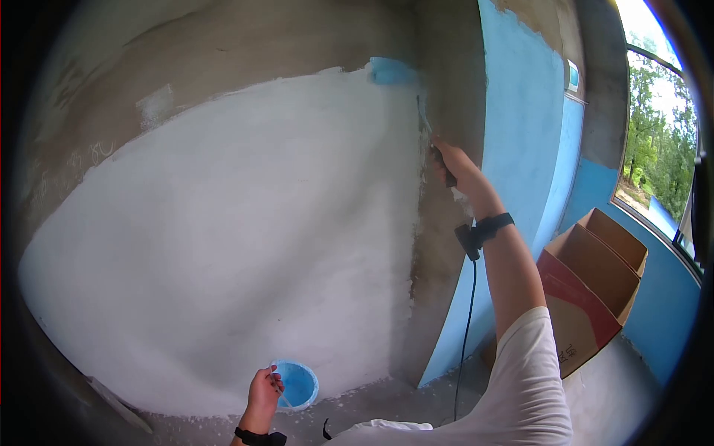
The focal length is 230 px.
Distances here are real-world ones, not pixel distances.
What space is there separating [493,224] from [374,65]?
0.404 meters

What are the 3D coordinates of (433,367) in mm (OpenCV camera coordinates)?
(400, 848, 996)

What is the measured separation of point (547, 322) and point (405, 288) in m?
0.660

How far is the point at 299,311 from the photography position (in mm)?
703

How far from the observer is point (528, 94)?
0.374 metres

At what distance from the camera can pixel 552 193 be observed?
120.9 centimetres

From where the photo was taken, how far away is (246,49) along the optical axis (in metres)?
0.324

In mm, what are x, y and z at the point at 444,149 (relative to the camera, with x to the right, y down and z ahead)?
(159, -118, 402)

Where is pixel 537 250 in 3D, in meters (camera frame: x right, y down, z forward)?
(1.521, 0.333, 1.518)

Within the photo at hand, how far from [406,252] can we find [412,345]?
60.4cm

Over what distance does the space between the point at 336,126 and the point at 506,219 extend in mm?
384

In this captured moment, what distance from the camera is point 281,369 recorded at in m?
0.583

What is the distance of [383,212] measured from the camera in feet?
2.105

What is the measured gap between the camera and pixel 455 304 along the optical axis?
2.169 ft

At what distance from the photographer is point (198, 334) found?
58.1 centimetres

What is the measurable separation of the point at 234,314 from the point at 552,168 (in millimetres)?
1163

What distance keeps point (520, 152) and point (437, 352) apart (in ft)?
2.921

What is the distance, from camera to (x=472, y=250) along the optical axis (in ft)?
1.228
